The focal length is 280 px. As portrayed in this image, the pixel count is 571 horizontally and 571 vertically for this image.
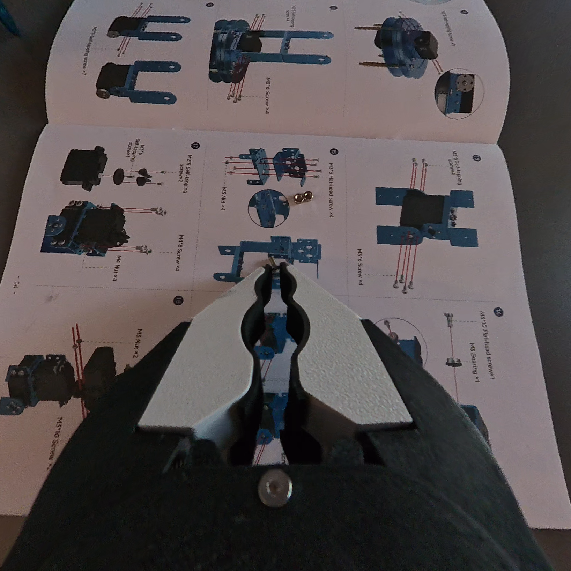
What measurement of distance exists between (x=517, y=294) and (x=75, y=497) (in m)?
0.203

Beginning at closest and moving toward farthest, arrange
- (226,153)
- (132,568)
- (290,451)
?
(132,568) < (290,451) < (226,153)

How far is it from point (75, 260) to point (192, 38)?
161 millimetres

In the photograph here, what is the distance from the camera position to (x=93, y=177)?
0.167 metres

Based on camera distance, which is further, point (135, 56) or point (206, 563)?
point (135, 56)

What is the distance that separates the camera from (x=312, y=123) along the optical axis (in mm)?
182

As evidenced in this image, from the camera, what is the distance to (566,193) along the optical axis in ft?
0.589

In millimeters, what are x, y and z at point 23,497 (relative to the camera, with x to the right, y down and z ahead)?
(-118, 95, 121)

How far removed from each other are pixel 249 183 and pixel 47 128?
13.3 centimetres

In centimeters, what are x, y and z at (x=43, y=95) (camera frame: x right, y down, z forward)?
(-15.9, -12.4, 18.3)

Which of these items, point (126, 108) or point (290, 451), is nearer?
point (290, 451)

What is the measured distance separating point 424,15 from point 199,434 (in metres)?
0.282

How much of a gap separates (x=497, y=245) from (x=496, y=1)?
0.205 metres

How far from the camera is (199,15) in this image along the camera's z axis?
0.196 meters

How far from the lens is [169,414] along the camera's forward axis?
0.065 metres

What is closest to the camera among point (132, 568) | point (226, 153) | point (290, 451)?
point (132, 568)

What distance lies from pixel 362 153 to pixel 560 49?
7.01 inches

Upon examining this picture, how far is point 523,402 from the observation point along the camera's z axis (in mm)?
144

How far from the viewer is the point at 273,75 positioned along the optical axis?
18.0 centimetres

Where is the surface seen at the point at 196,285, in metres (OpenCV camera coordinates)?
(-0.049, 0.000, 0.153)

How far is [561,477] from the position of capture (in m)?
0.135

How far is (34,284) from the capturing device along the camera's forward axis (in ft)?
0.487

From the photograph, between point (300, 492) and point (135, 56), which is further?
point (135, 56)
